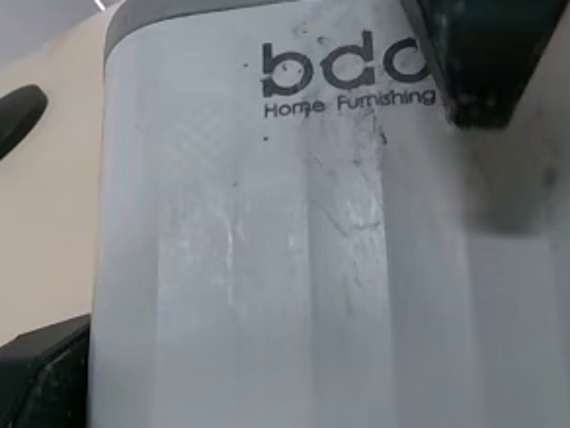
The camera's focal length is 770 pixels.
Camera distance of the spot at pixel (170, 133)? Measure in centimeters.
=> 8.8 centimetres.
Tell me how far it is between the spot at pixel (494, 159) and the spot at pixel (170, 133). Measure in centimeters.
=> 3.6 centimetres.
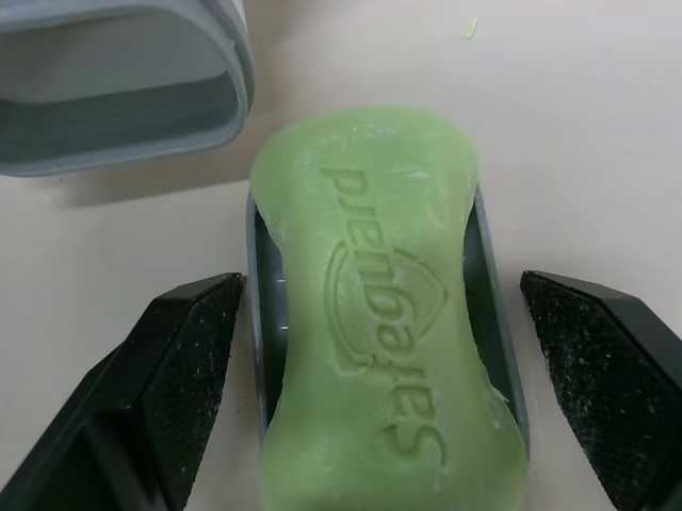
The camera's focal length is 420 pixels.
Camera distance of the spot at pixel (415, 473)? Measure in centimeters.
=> 6.4 centimetres.
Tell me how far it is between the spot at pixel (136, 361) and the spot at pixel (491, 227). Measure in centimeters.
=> 8.3 centimetres.
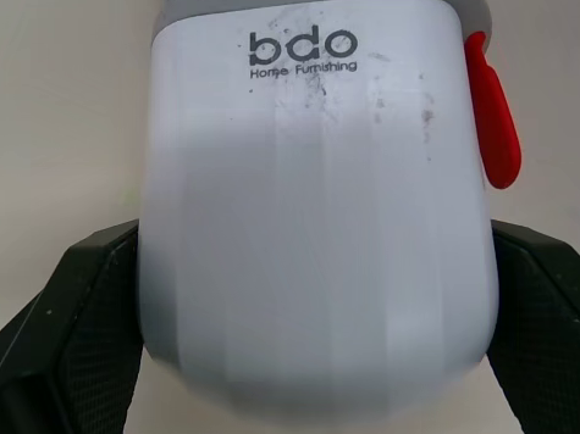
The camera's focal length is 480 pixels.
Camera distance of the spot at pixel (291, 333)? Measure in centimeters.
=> 7.1 centimetres.
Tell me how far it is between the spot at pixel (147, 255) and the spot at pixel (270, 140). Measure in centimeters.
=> 2.8 centimetres.
